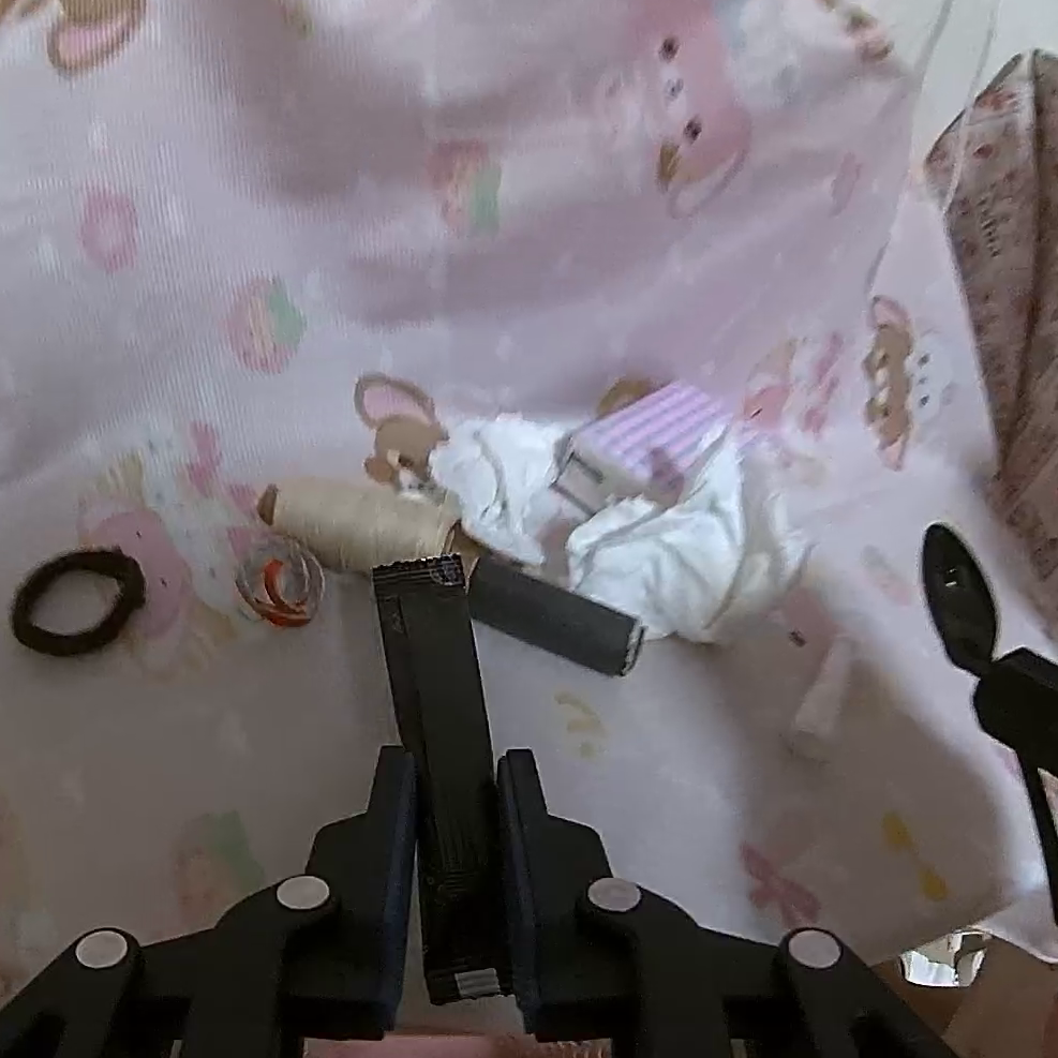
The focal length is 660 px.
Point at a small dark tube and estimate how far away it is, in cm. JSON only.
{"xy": [547, 615], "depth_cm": 17.7}
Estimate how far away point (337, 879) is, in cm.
8.5
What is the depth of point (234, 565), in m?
0.184
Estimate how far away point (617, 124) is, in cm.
16.2
